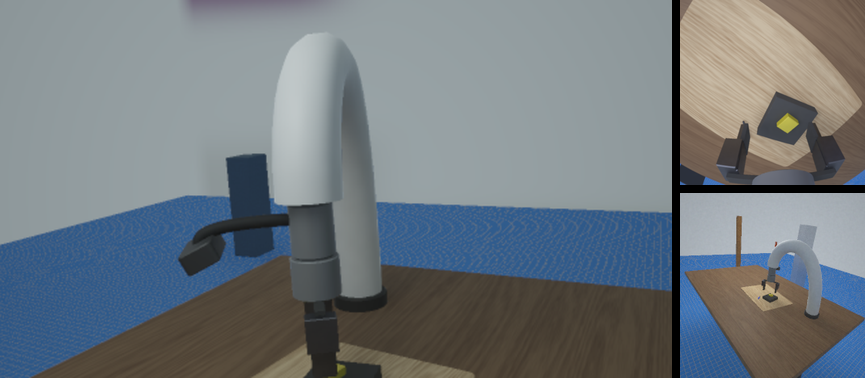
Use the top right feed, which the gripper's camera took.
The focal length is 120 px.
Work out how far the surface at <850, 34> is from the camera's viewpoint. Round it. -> Depth: 16 cm.
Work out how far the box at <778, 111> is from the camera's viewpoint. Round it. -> Depth: 19 cm.
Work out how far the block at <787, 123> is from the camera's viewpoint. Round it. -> Depth: 18 cm.
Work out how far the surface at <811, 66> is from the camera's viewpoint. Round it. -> Depth: 18 cm.
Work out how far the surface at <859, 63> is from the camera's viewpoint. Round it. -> Depth: 18 cm.
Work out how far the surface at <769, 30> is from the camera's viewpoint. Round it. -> Depth: 16 cm.
